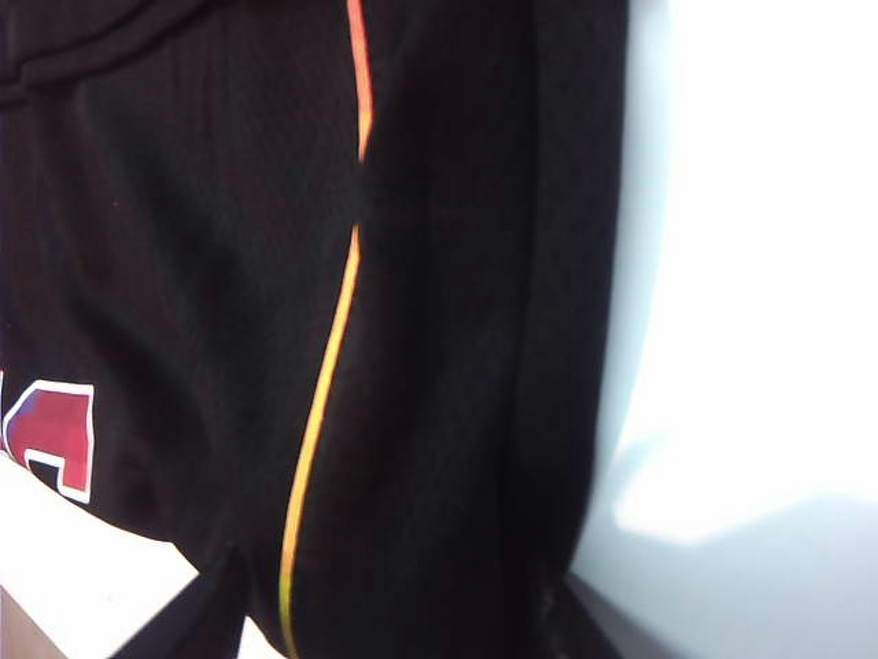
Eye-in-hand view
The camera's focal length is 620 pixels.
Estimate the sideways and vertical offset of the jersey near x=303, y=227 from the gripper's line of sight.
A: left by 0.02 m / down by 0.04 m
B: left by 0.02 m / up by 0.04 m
B
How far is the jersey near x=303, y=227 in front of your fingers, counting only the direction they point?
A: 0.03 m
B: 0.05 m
B
